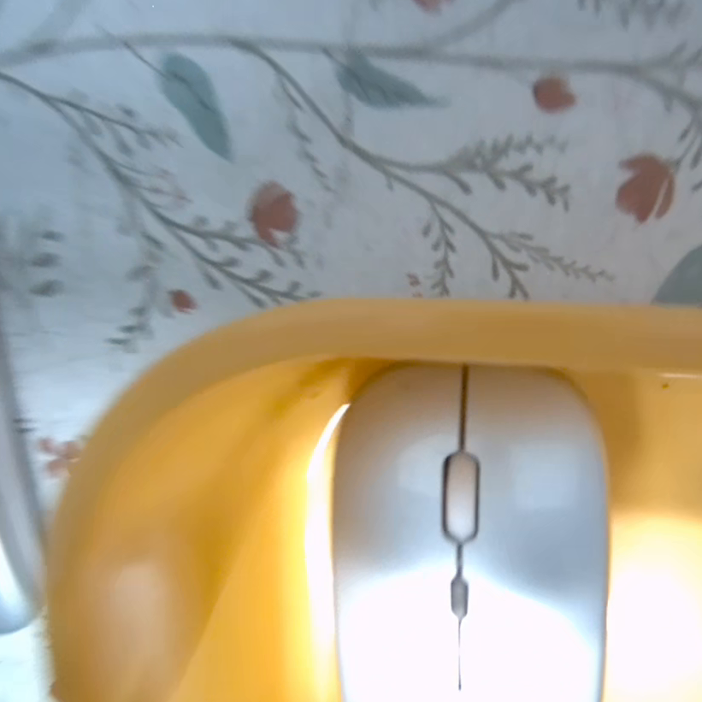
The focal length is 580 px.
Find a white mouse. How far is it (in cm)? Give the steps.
Location: (470, 508)
Opposite edges: (334, 600), (605, 600)
Size in pixels = 605 - 334 = 271 px
Actual size: about 5.4 cm
Depth = focal length * actual size / size in pixels = 580 * 5.4 / 271 = 11.6 cm
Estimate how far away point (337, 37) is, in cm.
11.7
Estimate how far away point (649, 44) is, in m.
0.11
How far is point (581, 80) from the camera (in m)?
0.11
